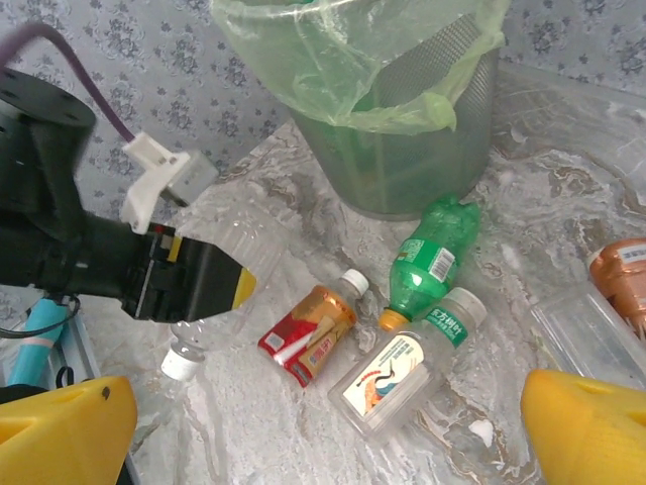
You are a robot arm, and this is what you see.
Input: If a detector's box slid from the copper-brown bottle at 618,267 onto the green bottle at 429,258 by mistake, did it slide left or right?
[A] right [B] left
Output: B
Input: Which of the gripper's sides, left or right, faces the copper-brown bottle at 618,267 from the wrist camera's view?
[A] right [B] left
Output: A
